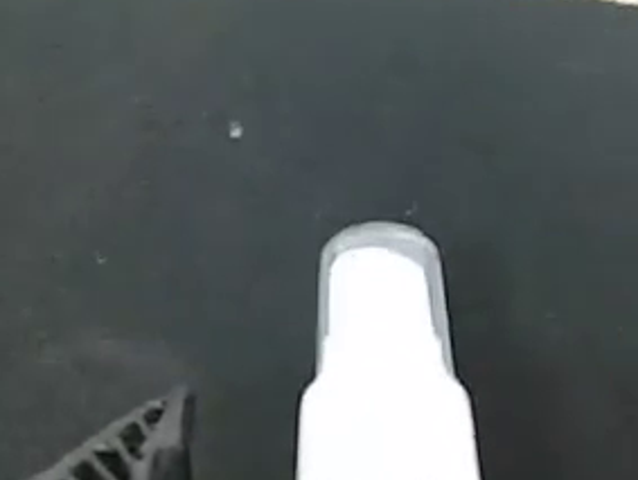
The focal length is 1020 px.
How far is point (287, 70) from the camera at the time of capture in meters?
0.196

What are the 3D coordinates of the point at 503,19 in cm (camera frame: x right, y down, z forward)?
(3.5, -4.2, 19.7)

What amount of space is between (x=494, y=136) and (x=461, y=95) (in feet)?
0.037

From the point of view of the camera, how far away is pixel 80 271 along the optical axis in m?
0.174

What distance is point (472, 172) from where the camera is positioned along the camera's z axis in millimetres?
180

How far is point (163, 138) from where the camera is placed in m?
0.191

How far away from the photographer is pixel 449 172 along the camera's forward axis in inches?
7.13

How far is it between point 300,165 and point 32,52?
0.064 metres

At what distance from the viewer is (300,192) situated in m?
0.182

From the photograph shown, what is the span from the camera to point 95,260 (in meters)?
0.177

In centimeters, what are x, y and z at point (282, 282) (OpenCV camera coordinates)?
(-0.6, 0.7, 17.0)

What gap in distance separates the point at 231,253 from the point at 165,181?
2.1 centimetres

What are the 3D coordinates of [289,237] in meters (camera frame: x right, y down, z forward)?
(-0.005, 0.000, 0.176)

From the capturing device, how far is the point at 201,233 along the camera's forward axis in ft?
0.586

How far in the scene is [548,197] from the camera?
17.6 cm

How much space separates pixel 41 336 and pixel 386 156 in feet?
0.223
